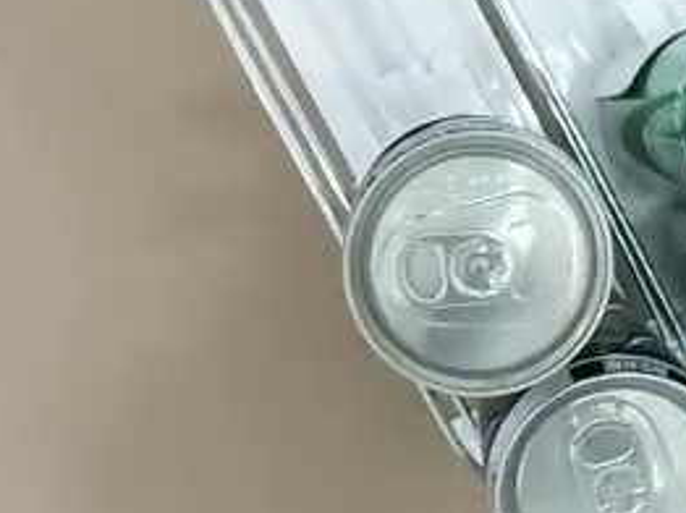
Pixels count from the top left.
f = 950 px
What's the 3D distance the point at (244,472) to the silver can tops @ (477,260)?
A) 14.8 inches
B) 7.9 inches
B
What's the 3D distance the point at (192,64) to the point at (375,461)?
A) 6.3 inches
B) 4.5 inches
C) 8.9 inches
A
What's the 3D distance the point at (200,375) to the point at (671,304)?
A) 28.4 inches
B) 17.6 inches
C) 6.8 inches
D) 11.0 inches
C
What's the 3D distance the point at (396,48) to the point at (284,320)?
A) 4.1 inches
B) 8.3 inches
A
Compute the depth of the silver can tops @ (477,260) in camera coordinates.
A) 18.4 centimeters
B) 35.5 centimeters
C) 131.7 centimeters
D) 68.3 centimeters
A
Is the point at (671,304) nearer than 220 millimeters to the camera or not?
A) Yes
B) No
B
